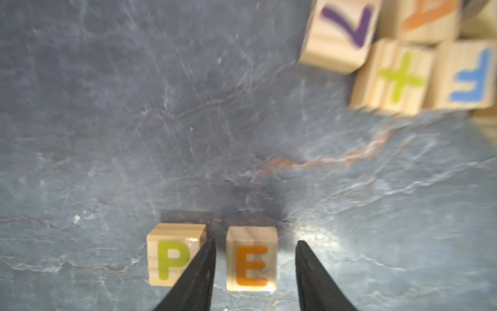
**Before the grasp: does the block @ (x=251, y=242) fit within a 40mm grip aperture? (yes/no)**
yes

